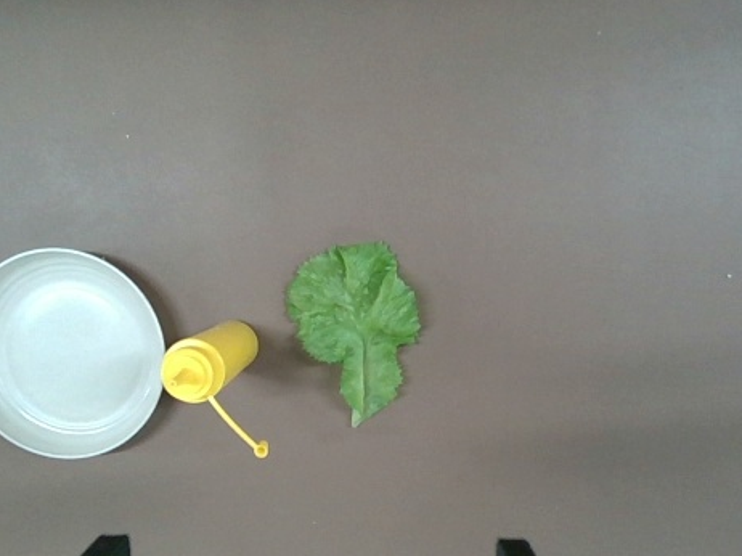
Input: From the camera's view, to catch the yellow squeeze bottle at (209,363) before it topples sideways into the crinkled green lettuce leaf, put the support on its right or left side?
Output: Right.
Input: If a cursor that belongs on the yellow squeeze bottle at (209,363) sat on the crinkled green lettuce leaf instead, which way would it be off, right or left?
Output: Right.
